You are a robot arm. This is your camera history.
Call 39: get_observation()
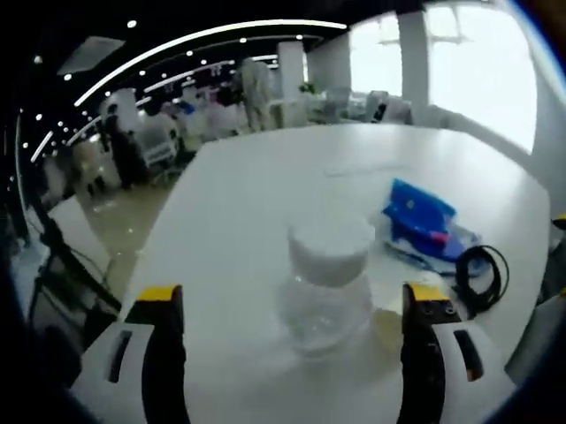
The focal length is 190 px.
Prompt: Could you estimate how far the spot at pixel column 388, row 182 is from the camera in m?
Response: 0.426

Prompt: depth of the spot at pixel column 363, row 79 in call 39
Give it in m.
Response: 3.268

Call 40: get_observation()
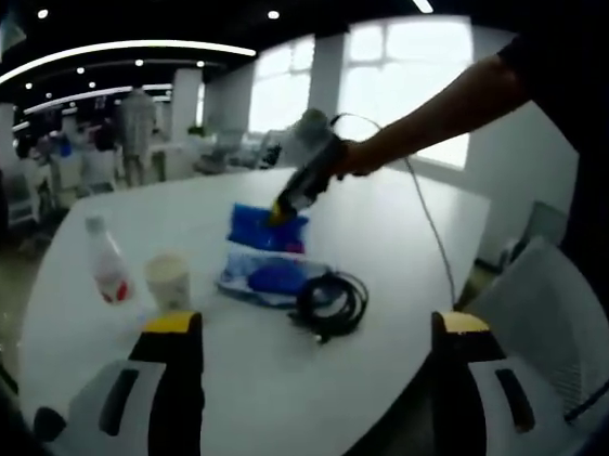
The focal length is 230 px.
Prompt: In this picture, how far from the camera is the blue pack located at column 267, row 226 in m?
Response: 0.372

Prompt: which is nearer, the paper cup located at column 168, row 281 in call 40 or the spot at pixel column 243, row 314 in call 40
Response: paper cup located at column 168, row 281 in call 40

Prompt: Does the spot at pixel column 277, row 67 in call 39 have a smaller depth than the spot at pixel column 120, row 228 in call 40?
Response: No

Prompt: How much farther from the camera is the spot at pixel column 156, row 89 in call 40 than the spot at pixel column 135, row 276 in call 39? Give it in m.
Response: 3.838

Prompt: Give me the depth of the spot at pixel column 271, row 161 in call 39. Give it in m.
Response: 0.579

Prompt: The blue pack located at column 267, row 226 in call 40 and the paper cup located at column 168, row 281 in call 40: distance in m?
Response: 0.180

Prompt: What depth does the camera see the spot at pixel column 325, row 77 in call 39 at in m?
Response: 4.521

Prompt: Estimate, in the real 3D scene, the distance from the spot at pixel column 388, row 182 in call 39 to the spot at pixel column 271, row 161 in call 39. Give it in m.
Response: 0.355

